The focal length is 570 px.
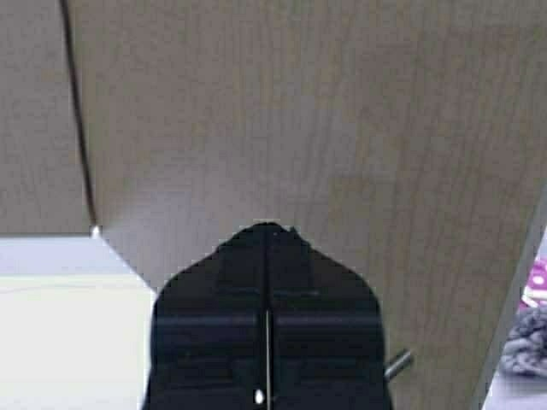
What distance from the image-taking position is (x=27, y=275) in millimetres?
1016

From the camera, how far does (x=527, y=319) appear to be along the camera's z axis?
0.889 metres

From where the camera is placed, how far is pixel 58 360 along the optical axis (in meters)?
0.901

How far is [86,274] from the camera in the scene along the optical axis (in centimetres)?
102.6

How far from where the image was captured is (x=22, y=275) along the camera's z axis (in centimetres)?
101.7

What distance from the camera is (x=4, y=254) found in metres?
0.993

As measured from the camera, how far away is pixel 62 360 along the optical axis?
901 millimetres

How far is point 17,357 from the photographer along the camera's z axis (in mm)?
907
